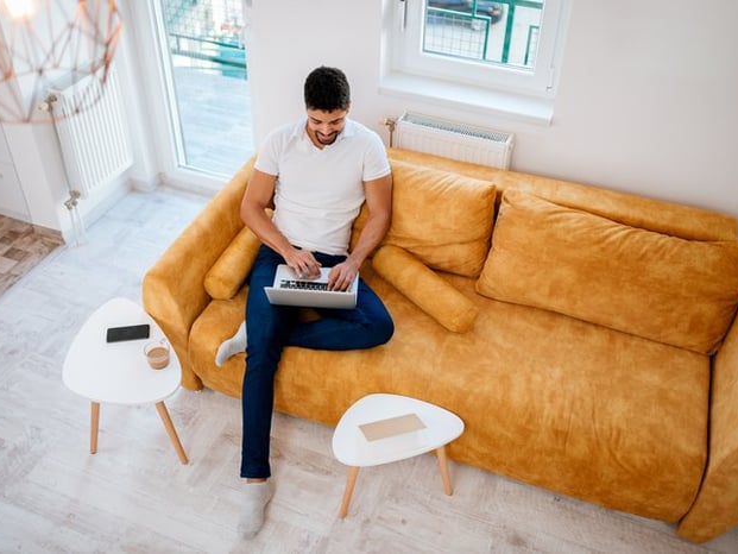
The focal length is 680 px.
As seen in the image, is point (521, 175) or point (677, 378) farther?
point (521, 175)

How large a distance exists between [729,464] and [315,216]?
1507mm

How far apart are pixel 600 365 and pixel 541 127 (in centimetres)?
97

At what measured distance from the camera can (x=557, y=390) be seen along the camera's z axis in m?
2.16

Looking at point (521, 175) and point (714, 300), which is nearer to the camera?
point (714, 300)

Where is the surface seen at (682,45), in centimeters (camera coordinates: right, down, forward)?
(105, -78, 229)

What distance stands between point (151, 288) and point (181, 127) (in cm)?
154

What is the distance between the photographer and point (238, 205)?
2.57 m

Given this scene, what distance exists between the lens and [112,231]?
10.9 feet

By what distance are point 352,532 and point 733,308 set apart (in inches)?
56.8

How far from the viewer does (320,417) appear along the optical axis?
237cm

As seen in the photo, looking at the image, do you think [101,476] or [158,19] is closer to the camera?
[101,476]

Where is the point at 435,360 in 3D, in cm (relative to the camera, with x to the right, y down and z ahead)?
(22, 27, 223)

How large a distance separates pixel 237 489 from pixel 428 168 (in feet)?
4.41

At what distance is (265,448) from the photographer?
85.8 inches

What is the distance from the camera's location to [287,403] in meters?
2.37

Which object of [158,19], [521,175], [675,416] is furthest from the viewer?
[158,19]

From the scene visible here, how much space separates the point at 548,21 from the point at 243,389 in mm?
1747

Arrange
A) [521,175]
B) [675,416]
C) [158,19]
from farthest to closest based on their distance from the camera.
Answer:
[158,19] > [521,175] > [675,416]

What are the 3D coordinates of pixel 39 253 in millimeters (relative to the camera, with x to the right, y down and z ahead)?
(-1537, -108, 3159)

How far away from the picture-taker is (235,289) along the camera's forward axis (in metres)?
2.42

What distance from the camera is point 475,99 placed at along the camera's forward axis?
274cm

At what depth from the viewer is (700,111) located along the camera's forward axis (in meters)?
2.39
